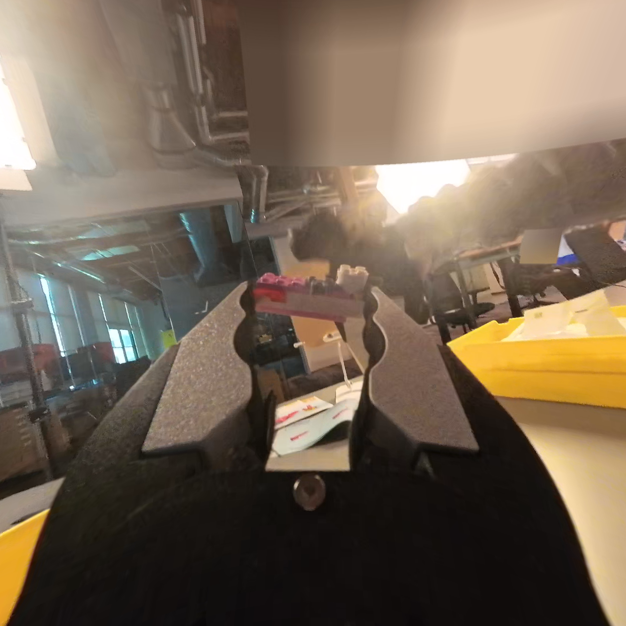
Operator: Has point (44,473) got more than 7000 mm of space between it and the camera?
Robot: no
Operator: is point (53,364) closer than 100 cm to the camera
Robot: no
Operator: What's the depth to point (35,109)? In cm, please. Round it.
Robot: 68 cm
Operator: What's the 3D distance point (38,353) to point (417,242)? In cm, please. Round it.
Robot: 458 cm
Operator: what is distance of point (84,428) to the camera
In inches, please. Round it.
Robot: 136 in
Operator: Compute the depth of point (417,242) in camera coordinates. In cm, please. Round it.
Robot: 23 cm
